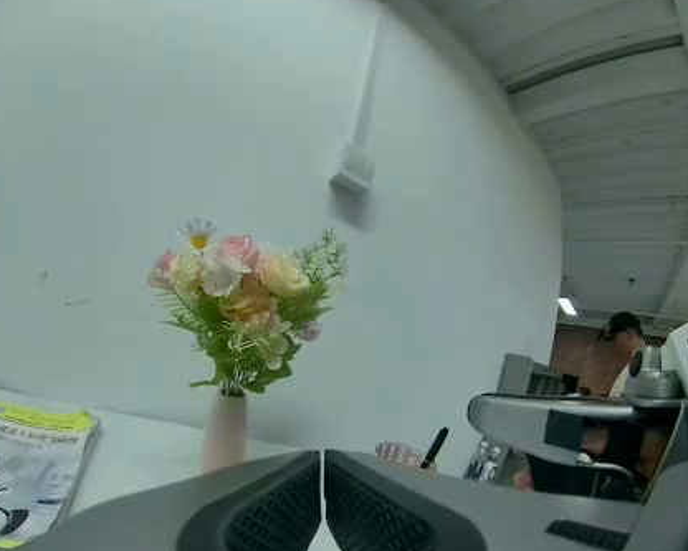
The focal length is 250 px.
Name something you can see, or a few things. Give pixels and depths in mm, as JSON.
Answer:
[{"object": "pen holder", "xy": [401, 454], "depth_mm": 295}]

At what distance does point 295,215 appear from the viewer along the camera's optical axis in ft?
1.72

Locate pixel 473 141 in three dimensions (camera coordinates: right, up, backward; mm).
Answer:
(527, 564, -960)

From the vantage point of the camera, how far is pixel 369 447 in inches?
23.24

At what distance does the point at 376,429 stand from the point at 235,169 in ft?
2.36

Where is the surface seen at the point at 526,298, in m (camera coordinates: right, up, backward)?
(0.984, -0.084, -1.208)

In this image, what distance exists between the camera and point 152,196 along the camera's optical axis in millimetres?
378

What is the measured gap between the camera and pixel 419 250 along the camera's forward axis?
0.72m

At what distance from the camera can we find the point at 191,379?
0.38 m

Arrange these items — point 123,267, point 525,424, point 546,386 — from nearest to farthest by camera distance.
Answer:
point 525,424
point 123,267
point 546,386

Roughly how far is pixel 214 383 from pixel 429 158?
0.84 metres

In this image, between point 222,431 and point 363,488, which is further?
point 222,431

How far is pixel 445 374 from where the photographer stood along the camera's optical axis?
77.9 centimetres

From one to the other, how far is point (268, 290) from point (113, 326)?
355 millimetres

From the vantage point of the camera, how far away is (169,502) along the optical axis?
44mm

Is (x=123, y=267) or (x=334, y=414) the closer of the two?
(x=123, y=267)

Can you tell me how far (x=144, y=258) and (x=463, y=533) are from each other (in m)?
0.51

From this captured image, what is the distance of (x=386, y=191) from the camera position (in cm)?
66.5
